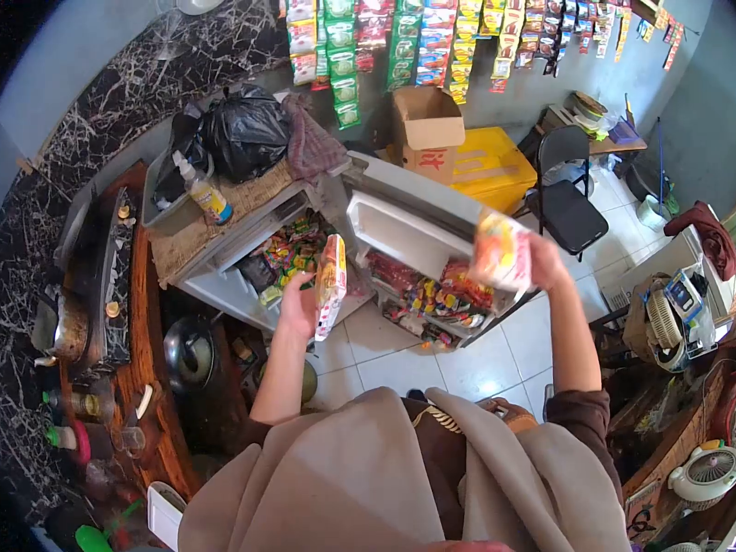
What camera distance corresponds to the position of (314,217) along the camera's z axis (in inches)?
45.40

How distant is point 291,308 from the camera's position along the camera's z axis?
1.378ft

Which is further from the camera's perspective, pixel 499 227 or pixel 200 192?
pixel 200 192

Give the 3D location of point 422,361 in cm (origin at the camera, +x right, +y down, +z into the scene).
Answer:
(28.8, 46.1, 146.1)

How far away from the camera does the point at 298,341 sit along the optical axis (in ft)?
1.352

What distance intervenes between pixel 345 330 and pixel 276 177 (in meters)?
1.079

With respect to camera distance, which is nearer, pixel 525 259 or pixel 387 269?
pixel 525 259

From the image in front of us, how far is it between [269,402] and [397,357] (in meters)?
1.176

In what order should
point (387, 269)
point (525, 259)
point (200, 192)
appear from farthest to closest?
point (387, 269) → point (200, 192) → point (525, 259)

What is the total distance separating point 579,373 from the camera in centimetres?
31.1

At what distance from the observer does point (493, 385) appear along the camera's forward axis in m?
1.342

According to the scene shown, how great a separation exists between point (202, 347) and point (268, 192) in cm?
75.8

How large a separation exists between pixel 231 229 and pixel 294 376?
35.7 centimetres

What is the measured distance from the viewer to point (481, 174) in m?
1.265

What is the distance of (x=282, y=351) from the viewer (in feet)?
1.320

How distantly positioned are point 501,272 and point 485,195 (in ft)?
3.604

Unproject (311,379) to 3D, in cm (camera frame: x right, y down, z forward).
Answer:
(-28.5, 50.3, 130.9)

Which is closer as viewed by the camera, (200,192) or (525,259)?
(525,259)

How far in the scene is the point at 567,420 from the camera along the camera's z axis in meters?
0.280

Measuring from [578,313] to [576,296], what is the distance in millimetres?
26

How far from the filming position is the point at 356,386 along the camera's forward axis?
1.407 metres

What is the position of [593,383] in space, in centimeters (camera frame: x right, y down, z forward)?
(33.1, 15.9, 29.6)

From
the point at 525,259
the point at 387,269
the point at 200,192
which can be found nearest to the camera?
the point at 525,259
